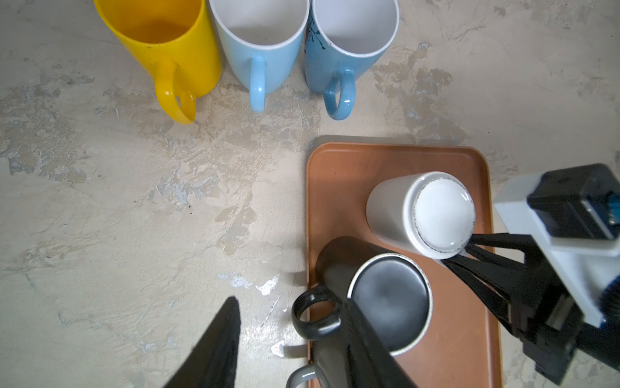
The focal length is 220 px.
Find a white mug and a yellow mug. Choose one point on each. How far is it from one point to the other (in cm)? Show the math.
White mug: at (420, 210), depth ≈ 21.0 cm
Yellow mug: at (186, 68), depth ≈ 20.2 cm
Difference in the image plane ≈ 25.5 cm
Depth difference = 21.0 − 20.2 = 0.8 cm
Straight-line distance = √(difference in the image plane² + depth difference²) = √(25.5² + 0.8²) = 25.5 cm
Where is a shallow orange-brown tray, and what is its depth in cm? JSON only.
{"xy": [455, 356], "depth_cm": 29.6}
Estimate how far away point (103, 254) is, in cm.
23.9
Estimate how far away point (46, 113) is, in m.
0.240
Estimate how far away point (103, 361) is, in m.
0.232
